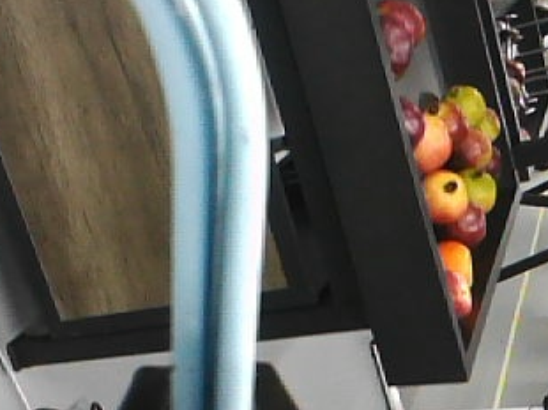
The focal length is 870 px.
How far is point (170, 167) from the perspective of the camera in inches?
47.93

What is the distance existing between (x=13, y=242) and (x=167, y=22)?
4.580 feet

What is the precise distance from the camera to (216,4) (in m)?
0.09

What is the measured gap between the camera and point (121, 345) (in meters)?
1.32

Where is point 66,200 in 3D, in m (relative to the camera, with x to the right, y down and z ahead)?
(-0.312, -0.006, 1.292)

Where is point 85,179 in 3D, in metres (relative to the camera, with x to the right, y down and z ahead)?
(-0.277, -0.038, 1.269)

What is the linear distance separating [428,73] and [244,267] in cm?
134.6

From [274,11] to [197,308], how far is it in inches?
37.69

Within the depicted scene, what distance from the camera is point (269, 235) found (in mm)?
1138

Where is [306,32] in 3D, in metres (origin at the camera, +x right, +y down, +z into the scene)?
(0.037, -0.199, 1.015)

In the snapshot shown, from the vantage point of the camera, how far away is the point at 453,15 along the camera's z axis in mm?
1527

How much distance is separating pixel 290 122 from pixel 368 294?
23.1 centimetres

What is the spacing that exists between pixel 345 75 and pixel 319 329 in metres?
0.36

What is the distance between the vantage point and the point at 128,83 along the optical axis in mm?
1203

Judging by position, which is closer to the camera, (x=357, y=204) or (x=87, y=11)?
(x=357, y=204)

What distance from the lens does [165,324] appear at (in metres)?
1.25

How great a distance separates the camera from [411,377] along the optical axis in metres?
1.08

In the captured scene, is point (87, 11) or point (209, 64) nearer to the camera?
point (209, 64)

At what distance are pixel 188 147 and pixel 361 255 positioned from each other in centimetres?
98.8

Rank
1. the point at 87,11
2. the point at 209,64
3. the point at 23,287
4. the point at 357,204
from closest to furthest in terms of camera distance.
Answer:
1. the point at 209,64
2. the point at 357,204
3. the point at 87,11
4. the point at 23,287

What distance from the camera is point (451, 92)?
145.4cm

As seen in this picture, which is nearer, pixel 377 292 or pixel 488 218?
pixel 377 292

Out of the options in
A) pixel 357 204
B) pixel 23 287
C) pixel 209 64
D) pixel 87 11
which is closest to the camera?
pixel 209 64
